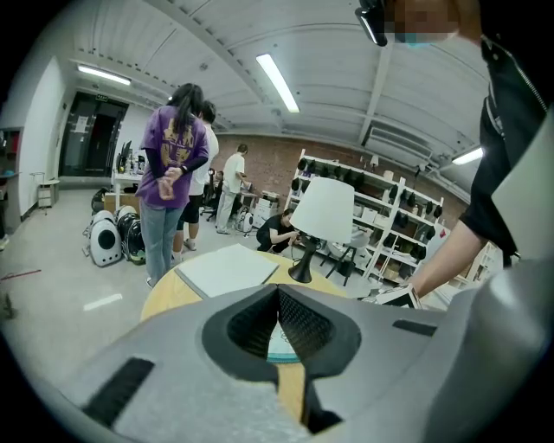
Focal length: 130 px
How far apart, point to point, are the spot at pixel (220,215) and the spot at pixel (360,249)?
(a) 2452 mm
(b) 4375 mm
a
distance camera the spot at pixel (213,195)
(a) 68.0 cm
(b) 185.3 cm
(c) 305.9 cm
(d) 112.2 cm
c
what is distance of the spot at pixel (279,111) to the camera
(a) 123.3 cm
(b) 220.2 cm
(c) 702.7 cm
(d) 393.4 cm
b
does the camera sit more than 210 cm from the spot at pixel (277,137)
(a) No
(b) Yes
b
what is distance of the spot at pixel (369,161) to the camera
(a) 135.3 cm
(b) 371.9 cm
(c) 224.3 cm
c
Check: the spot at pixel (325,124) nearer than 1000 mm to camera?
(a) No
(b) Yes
a
